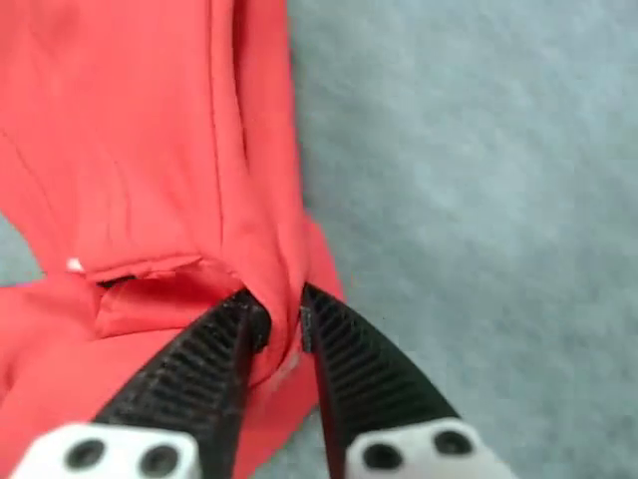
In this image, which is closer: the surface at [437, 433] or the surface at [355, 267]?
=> The surface at [437, 433].
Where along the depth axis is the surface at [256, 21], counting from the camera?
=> 161 millimetres.
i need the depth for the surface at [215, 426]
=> 84 millimetres.
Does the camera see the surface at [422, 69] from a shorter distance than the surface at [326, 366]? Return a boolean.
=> False
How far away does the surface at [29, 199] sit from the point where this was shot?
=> 173 millimetres.
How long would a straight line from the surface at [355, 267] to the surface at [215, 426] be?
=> 118 millimetres.
